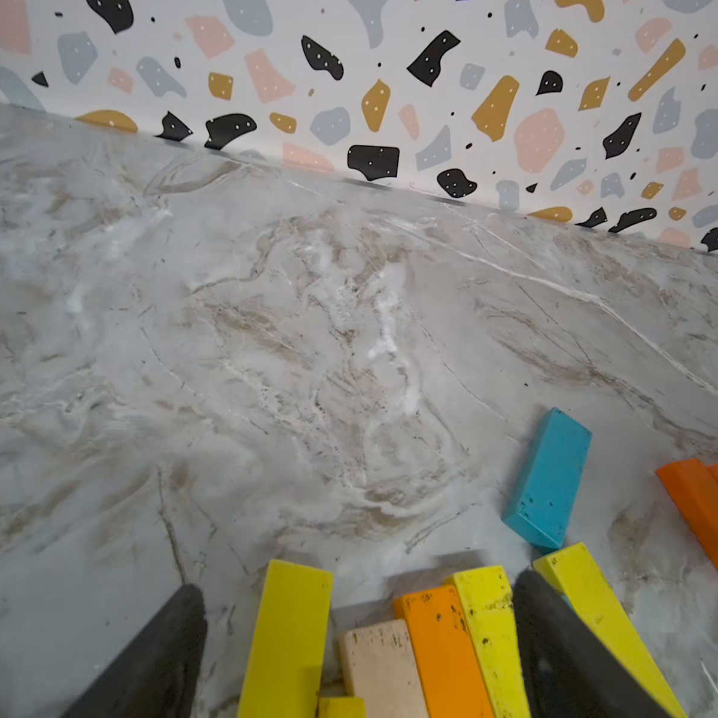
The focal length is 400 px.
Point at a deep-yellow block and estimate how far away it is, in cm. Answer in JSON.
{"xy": [285, 659], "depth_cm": 16.1}
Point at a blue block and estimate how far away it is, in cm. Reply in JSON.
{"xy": [537, 517], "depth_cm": 22.6}
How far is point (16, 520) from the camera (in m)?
0.18
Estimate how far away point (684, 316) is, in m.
0.41
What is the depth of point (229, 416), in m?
0.23
